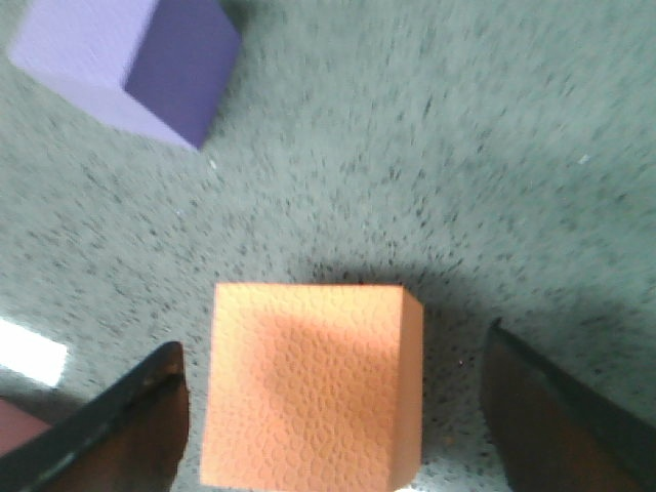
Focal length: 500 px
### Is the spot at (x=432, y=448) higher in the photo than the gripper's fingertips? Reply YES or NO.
NO.

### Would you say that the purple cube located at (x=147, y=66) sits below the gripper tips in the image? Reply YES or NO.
NO.

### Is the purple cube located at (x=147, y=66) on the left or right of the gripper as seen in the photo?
Hmm, left.

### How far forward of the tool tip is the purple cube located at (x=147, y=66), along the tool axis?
Looks like 10.6 cm.

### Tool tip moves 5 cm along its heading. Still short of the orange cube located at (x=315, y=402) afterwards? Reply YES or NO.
NO.

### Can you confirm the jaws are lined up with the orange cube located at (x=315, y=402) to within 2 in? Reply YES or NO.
YES.

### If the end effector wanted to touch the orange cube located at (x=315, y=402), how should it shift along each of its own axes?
Move 0.6 cm left, 2.6 cm down and 2.2 cm forward.

